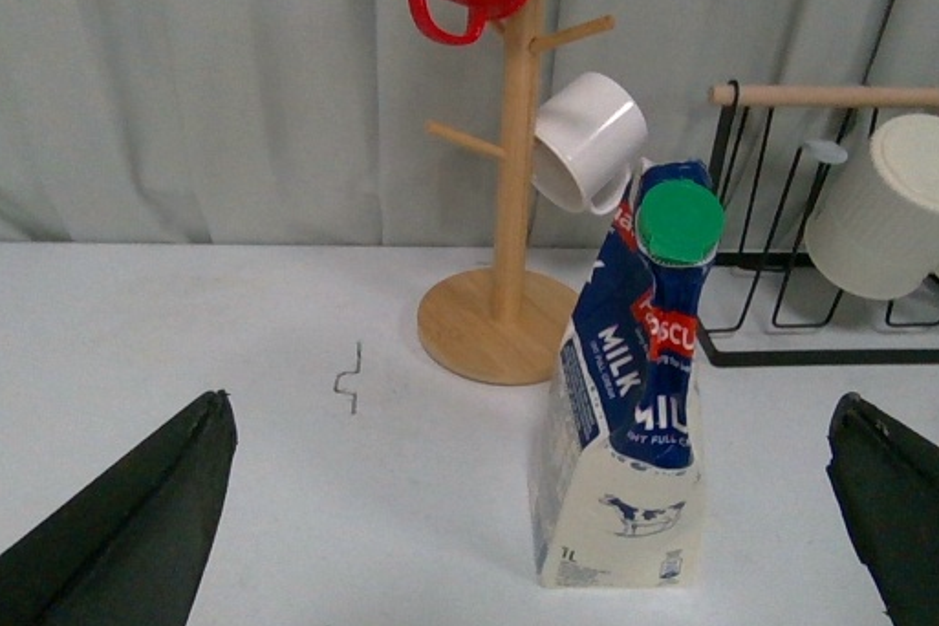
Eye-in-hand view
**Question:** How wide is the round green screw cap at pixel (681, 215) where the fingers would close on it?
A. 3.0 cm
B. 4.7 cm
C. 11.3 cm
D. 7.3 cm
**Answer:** A

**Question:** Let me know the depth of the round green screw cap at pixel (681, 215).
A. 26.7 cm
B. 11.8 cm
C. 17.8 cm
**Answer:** A

